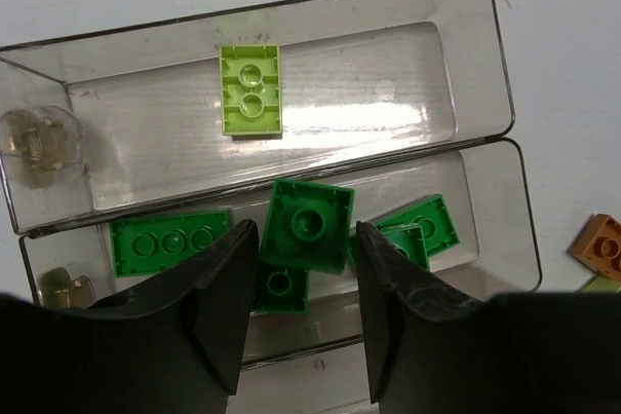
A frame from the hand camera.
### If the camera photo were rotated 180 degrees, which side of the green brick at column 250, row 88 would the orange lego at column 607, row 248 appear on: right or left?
left

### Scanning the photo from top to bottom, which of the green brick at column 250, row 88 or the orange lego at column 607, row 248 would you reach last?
the orange lego

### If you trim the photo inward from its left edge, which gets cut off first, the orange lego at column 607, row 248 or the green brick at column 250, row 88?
the green brick

